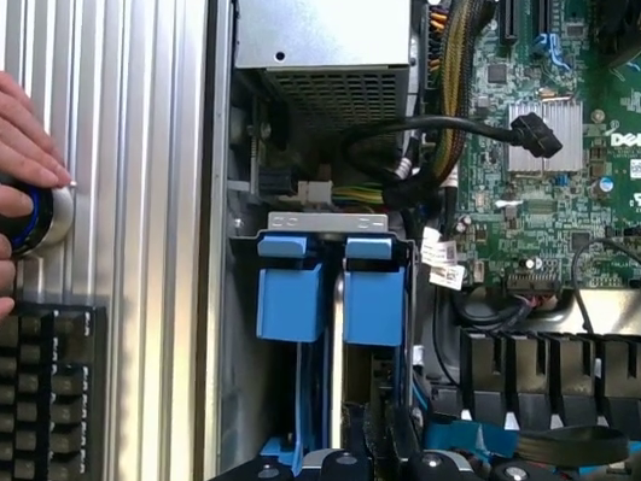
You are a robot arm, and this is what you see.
The disk near (298, 411) vs the keyboard near (21, 411): is the first one nearer the camera?
Answer:
yes
Point (289, 179) vs point (344, 153): is the first one nearer the camera?
Answer:
yes
Point (595, 374) vs point (100, 477): is the first one nearer the camera?
Answer:
yes
Point (636, 103) vs point (140, 339): is the first one nearer the camera?
Answer:
yes
What depth would a depth sensor at the camera report for point (412, 233), in cm? A rough figure will do.
Answer:
Point (412, 233) is at a depth of 29 cm.
